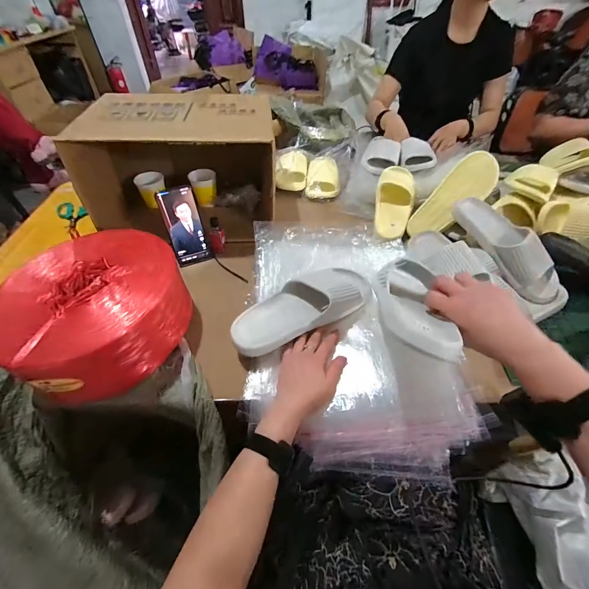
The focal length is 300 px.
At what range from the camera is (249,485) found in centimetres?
36.6

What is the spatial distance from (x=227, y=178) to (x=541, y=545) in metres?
1.070

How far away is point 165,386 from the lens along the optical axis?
0.501 m

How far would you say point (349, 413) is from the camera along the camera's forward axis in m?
0.462

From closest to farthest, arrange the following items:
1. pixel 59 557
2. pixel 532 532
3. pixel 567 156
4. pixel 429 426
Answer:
1. pixel 429 426
2. pixel 59 557
3. pixel 532 532
4. pixel 567 156

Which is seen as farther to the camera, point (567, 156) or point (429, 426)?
point (567, 156)

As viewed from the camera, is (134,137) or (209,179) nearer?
(134,137)

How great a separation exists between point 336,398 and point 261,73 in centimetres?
265.6

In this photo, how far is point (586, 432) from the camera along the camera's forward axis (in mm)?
299

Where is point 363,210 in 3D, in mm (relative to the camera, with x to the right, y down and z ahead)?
(195, -235, 850)

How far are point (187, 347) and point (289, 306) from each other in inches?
7.61

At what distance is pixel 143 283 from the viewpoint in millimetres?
487

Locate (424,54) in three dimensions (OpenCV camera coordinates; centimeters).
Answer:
(50.4, -93.2, 117.2)

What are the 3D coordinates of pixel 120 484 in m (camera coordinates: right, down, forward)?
(-0.396, 0.434, 0.687)

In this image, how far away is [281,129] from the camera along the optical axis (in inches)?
46.75

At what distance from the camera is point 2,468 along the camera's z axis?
0.507 metres

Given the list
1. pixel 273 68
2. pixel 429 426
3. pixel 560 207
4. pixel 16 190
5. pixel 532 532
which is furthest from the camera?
pixel 273 68

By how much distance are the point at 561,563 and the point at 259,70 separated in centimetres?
291.8

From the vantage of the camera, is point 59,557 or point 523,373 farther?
point 59,557

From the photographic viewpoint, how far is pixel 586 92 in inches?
43.20

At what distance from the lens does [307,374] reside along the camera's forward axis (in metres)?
0.481

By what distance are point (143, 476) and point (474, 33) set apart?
1710 millimetres

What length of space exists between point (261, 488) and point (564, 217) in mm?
842
